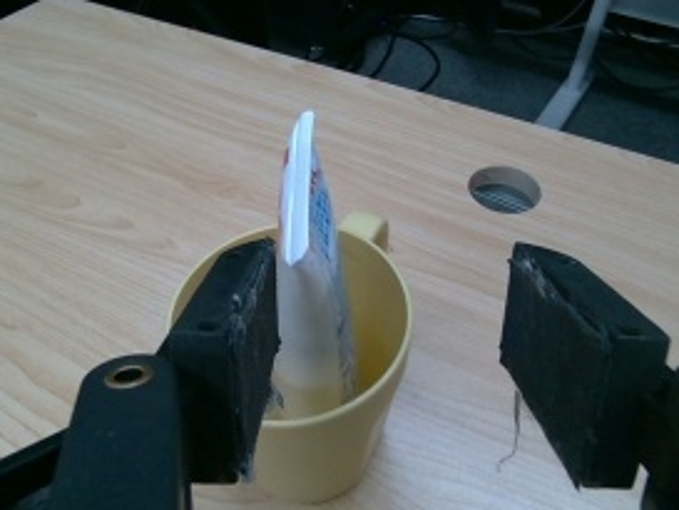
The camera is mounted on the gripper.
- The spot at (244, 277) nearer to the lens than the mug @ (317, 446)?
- yes
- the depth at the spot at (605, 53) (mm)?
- 1759 millimeters
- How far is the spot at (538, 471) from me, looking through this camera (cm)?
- 24.7 centimeters
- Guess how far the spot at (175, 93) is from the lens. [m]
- 0.470 meters
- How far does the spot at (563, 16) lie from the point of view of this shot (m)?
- 1.792 meters
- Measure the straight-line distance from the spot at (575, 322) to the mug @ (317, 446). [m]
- 0.122 meters
